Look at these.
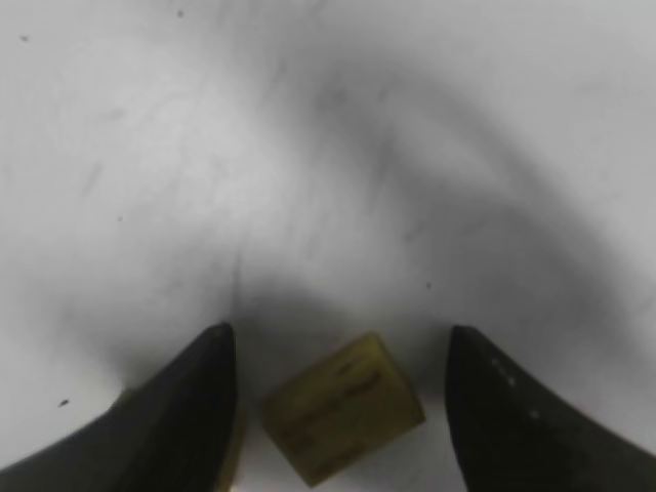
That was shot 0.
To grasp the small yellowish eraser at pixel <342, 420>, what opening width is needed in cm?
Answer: 2.4 cm.
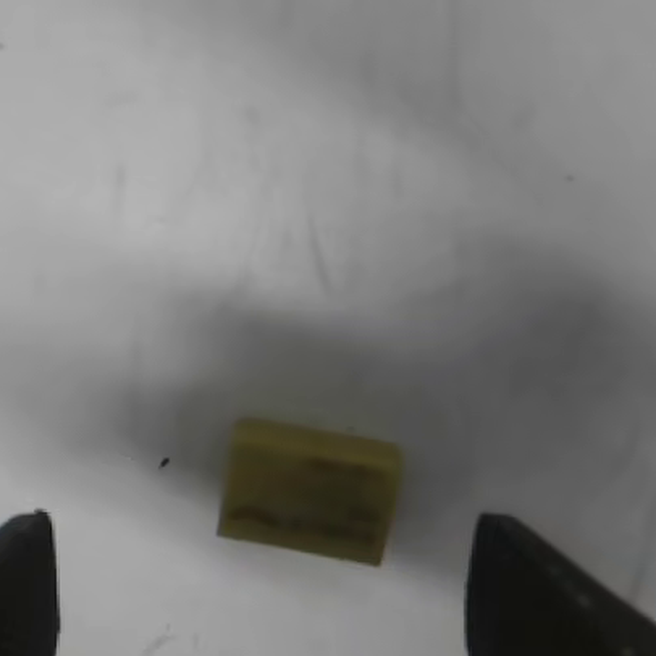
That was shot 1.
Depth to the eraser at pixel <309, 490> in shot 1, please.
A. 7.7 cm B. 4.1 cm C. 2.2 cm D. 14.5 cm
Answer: D. 14.5 cm
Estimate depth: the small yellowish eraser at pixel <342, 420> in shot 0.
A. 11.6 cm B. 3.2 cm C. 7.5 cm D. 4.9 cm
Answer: A. 11.6 cm
